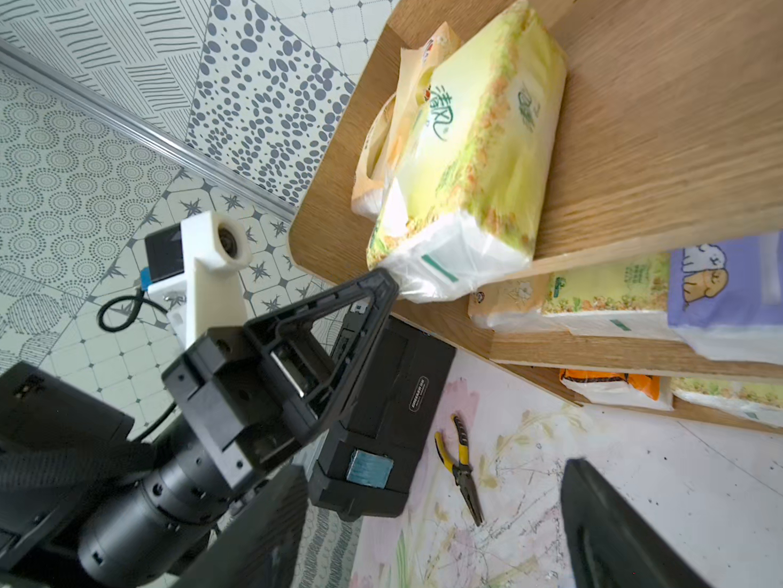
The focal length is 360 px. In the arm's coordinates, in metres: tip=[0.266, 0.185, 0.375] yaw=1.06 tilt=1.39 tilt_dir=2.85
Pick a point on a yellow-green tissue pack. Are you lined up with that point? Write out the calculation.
Yellow-green tissue pack: pixel (455, 233)
Spot straight below the gripper: (536, 515)
Gap right in the image ~ 0.014 m, ignoring height (the point only appears left of the landing spot because of the viewpoint)
Gap up in the image ~ 0.090 m
Image right, in the arm's axes = (cos(yaw), sin(yaw)) = (cos(1.06), sin(1.06)) = (0.489, 0.872)
Image up, in the arm's axes = (-sin(yaw), cos(yaw)) = (-0.872, 0.489)
Move = gap right * image right + gap up * image up = 0.014 * (0.489, 0.872) + 0.090 * (-0.872, 0.489) = (-0.072, 0.056) m
Goal = tip + move = (0.266, 0.185) + (-0.072, 0.056) = (0.194, 0.241) m
Length of the move = sqrt((-0.072)**2 + 0.056**2) = 0.091 m
Lined up (within 0.02 m)? 0.091 >= 0.02, so no
